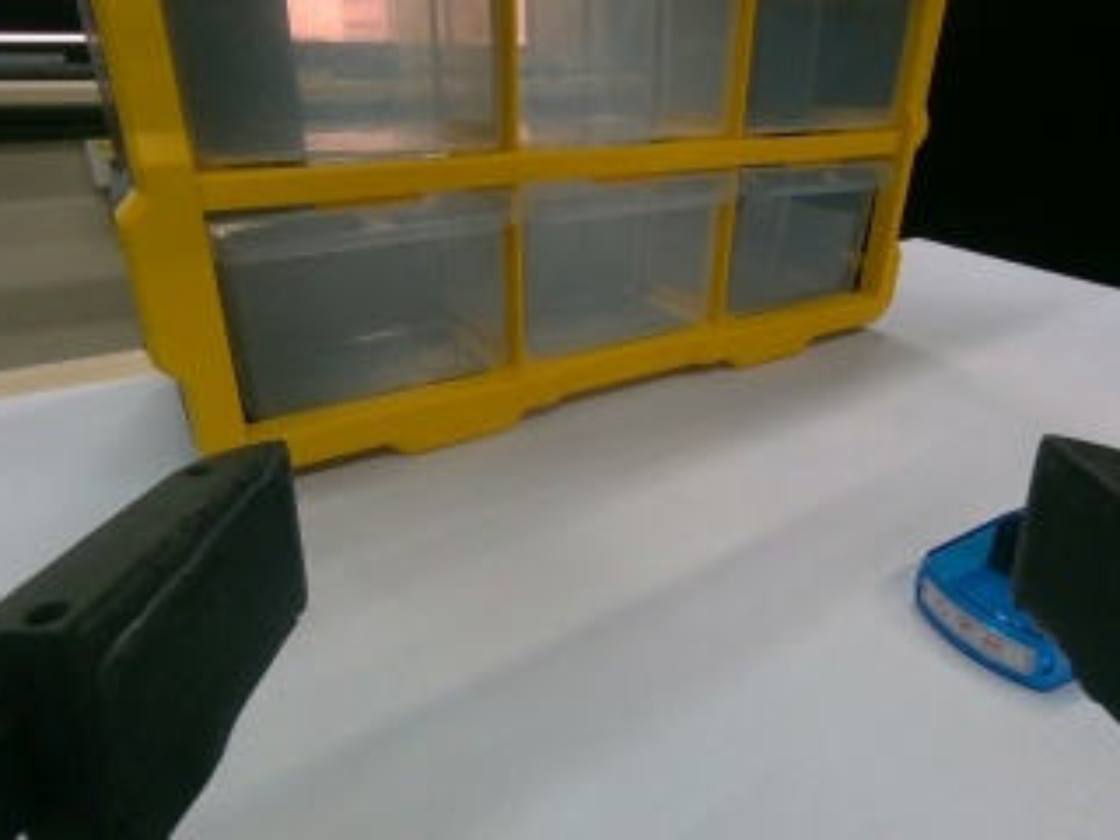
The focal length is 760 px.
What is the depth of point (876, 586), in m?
0.258
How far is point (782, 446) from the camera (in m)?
0.345
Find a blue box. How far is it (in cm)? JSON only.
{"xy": [985, 607], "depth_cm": 22.6}
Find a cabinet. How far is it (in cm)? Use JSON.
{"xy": [537, 229], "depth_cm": 33.2}
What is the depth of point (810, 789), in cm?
18.8
